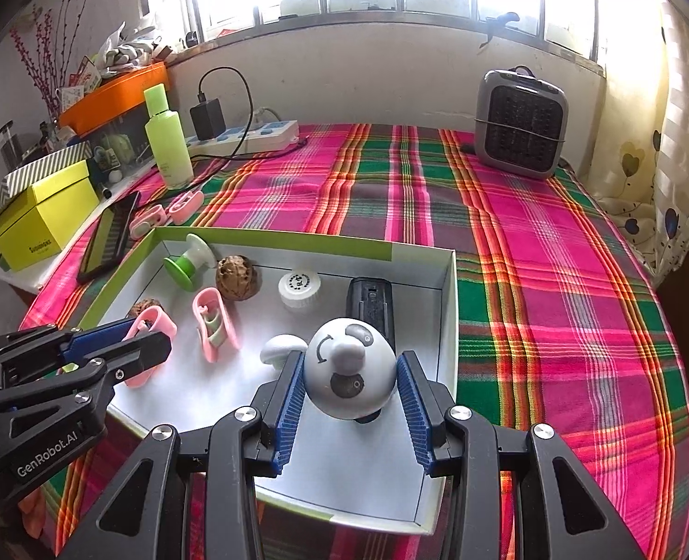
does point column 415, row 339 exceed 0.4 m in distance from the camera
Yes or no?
no
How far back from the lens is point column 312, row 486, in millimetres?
approximately 109 mm
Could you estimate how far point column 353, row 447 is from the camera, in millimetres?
approximately 122 mm
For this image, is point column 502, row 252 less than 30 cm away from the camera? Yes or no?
yes
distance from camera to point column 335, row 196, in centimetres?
approximately 27.0 cm
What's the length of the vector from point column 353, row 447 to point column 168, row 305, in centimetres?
approximately 16.9 cm
